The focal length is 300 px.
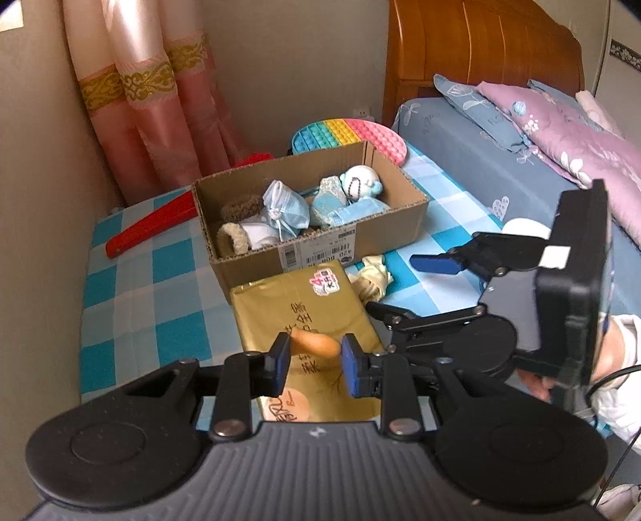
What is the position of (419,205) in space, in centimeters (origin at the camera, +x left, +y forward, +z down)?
(-10.4, 28.9, -6.6)

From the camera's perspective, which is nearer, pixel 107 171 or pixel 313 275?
pixel 313 275

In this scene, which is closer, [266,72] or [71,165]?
[71,165]

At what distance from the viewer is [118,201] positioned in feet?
1.64

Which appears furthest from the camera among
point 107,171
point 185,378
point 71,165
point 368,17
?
point 368,17

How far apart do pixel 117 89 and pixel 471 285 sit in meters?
0.62

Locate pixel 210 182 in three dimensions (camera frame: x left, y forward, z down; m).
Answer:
(0.123, 0.319, -0.101)

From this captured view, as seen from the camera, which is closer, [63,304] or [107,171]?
[63,304]

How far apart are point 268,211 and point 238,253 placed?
2.00 inches

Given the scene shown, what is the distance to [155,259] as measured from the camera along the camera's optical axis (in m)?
0.33

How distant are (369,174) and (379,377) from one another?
0.937ft

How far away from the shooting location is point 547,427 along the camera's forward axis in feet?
0.15

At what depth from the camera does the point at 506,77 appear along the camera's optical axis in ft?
3.28

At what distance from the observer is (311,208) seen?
0.35 metres

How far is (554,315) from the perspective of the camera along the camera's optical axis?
9.7cm

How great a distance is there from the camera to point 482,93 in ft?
2.66

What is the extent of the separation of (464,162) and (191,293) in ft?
2.72

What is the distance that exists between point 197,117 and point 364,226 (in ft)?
1.43

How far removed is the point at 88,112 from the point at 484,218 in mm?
680

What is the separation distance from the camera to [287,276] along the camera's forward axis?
237mm

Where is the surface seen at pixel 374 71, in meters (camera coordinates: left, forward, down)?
(-0.235, 1.024, -0.821)

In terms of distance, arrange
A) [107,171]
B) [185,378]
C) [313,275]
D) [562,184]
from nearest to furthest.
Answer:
[185,378], [313,275], [107,171], [562,184]

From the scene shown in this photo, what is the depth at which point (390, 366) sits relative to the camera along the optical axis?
92 millimetres
